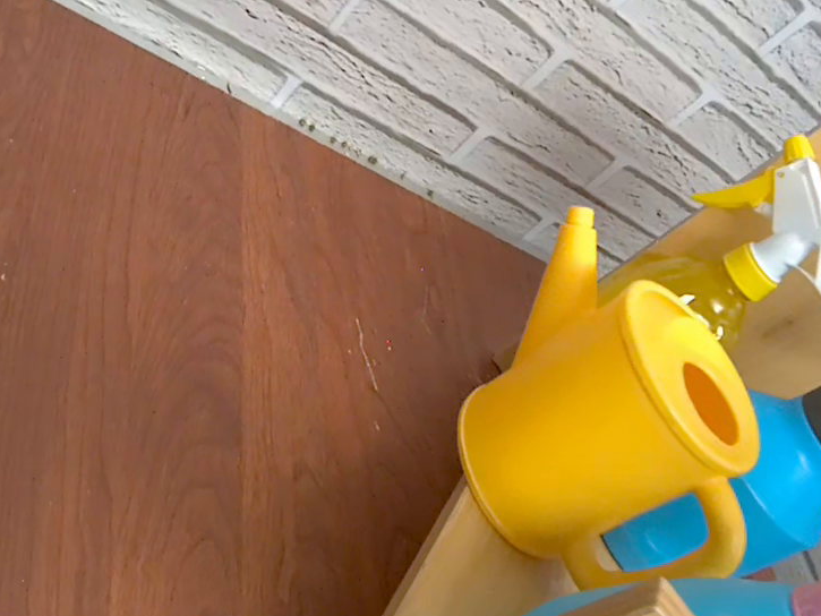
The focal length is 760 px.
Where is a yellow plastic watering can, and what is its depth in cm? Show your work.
Position in the image: (615, 420)
Edge pixels: (559, 559), (693, 316)
Size in the image = sqrt((693 - 559)^2 + (559 - 316)^2) = 277 px
Real size: about 13.5 cm
Distance from the camera = focal length * real size / size in the image = 760 * 13.5 / 277 = 37.0 cm
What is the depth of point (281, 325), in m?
0.487
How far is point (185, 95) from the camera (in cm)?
54.9
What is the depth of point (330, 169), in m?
0.614
